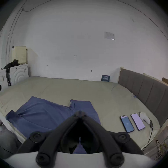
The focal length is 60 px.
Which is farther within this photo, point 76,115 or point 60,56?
point 60,56

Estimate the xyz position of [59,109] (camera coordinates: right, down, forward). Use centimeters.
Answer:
(-17.8, 18.8, 41.9)

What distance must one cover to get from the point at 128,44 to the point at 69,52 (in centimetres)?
129.9

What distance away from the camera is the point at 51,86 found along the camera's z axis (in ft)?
2.572

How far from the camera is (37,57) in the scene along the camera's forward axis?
1128mm

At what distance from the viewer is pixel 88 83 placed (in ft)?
3.418

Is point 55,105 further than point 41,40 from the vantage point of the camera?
No

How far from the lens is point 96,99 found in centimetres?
59.0

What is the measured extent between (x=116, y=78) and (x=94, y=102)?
964 millimetres

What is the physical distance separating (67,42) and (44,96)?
41.91 inches

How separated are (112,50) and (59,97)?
49.16 inches

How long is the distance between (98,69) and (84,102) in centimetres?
85.3

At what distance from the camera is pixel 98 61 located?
1.145 metres

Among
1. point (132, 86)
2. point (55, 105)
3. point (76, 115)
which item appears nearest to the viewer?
point (76, 115)

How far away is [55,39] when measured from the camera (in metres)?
0.995

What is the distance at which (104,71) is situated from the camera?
1204mm

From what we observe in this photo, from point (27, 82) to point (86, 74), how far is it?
1152 mm

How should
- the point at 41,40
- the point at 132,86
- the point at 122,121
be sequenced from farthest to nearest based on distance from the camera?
the point at 41,40 → the point at 132,86 → the point at 122,121

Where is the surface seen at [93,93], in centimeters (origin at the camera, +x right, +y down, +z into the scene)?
(11.1, 11.0, 69.1)

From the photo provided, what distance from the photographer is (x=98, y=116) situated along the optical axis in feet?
1.284

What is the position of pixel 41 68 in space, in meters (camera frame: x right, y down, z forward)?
(-1.007, -0.379, 1.219)

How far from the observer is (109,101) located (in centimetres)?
55.6

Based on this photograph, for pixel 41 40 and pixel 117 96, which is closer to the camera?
pixel 117 96
